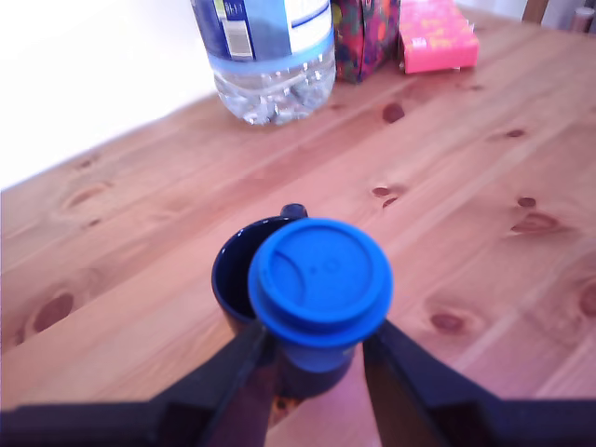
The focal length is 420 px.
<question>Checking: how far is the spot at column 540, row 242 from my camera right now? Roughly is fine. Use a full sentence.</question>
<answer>In camera coordinates, the spot at column 540, row 242 has a depth of 35 centimetres.</answer>
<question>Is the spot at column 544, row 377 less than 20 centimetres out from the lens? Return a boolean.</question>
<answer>false</answer>
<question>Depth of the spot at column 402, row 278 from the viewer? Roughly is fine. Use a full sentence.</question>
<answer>The spot at column 402, row 278 is at a depth of 34 centimetres.</answer>
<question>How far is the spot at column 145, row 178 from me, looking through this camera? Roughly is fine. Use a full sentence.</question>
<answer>The depth of the spot at column 145, row 178 is 48 centimetres.</answer>
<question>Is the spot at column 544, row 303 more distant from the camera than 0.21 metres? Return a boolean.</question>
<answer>true</answer>
